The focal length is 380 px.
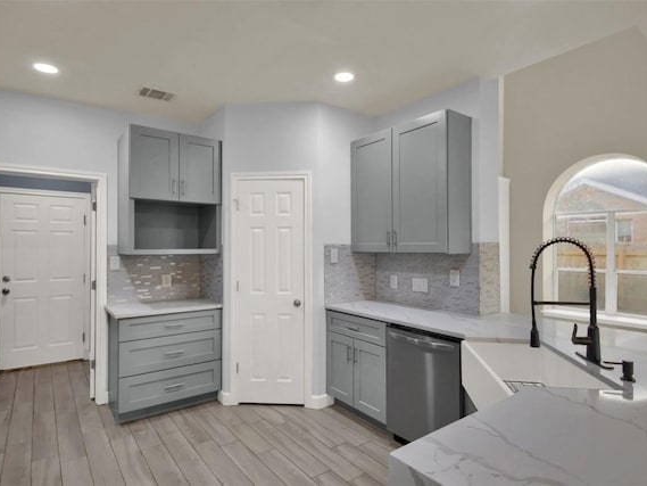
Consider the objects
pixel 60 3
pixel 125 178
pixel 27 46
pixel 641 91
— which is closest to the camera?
pixel 60 3

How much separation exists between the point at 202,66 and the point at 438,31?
1.61 m

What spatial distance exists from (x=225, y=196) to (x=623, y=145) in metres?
4.42

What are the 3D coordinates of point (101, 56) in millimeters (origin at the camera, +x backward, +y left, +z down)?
(-2589, 1479, -1246)

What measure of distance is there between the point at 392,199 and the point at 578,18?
1.61 meters

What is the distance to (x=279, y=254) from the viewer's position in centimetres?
341

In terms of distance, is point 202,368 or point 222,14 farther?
point 202,368

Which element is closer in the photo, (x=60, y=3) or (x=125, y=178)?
(x=60, y=3)

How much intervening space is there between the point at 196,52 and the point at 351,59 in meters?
1.04

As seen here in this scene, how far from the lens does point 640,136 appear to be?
4.15 metres

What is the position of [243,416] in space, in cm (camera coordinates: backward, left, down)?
(-316, 65, 142)

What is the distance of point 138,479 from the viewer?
2.31 metres

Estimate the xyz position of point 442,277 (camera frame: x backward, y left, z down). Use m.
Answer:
(-3.13, -0.99, 0.28)

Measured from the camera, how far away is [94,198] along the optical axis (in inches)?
138

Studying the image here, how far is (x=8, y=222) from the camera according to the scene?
4.30 m

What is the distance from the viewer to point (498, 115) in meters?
2.95

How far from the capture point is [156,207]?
3761mm

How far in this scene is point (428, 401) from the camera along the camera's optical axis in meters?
2.45

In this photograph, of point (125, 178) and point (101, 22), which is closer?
point (101, 22)

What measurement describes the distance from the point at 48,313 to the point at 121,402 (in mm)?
2279

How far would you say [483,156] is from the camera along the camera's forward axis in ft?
9.41

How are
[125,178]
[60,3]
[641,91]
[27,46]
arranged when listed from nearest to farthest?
[60,3], [27,46], [125,178], [641,91]

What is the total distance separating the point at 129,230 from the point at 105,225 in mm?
360
